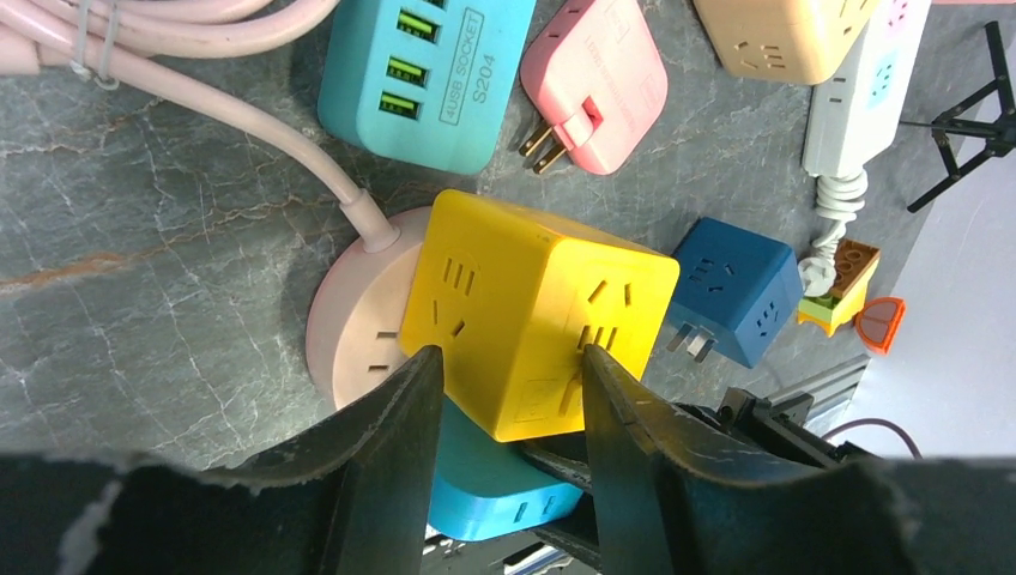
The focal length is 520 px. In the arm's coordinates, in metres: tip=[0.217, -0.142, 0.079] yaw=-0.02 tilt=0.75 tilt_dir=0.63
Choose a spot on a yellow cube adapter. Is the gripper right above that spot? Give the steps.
Yellow cube adapter: at (539, 288)
Spot straight below the gripper: (509, 353)
Error right in the picture ≈ -0.001 m
Error up in the picture ≈ 0.026 m
Picture right, in the arm's axes = (cos(yaw), sin(yaw)) = (cos(-0.02), sin(-0.02)) = (1.000, -0.020)
Picture up, in the arm's axes = (-sin(yaw), cos(yaw)) = (0.020, 1.000)
Move = error right · picture right + error up · picture up = -0.001 · (1.000, -0.020) + 0.026 · (0.020, 1.000) = (0.000, 0.026) m
New position = tip + move = (0.217, -0.142) + (0.000, 0.026) = (0.217, -0.116) m
Length of the move = √(0.000² + 0.026²) = 0.026 m
Lined up (within 0.02 m)? 0.026 ≥ 0.02, so no
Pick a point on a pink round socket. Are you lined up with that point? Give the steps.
Pink round socket: at (348, 342)
Spot straight below the gripper: (509, 353)
Error right in the picture ≈ -0.032 m
Error up in the picture ≈ -0.008 m (measured parallel to the ground, though from here the point appears above the landing spot)
Picture right, in the arm's axes = (cos(yaw), sin(yaw)) = (cos(-0.02), sin(-0.02)) = (1.000, -0.020)
Picture up, in the arm's axes = (-sin(yaw), cos(yaw)) = (0.020, 1.000)
Move = error right · picture right + error up · picture up = -0.032 · (1.000, -0.020) + (-0.008) · (0.020, 1.000) = (-0.032, -0.007) m
New position = tip + move = (0.217, -0.142) + (-0.032, -0.007) = (0.185, -0.149) m
Length of the move = √((-0.032)² + (-0.007)²) = 0.033 m
Lined up (within 0.02 m)? 0.033 ≥ 0.02, so no
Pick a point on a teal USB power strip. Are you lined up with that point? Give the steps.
Teal USB power strip: at (425, 73)
Spot straight below the gripper: (509, 353)
Error right in the picture ≈ 0.002 m
Error up in the picture ≈ 0.072 m
Picture right, in the arm's axes = (cos(yaw), sin(yaw)) = (cos(-0.02), sin(-0.02)) = (1.000, -0.020)
Picture up, in the arm's axes = (-sin(yaw), cos(yaw)) = (0.020, 1.000)
Move = error right · picture right + error up · picture up = 0.002 · (1.000, -0.020) + 0.072 · (0.020, 1.000) = (0.003, 0.072) m
New position = tip + move = (0.217, -0.142) + (0.003, 0.072) = (0.220, -0.070) m
Length of the move = √(0.003² + 0.072²) = 0.072 m
Lined up (within 0.02 m)? 0.072 ≥ 0.02, so no
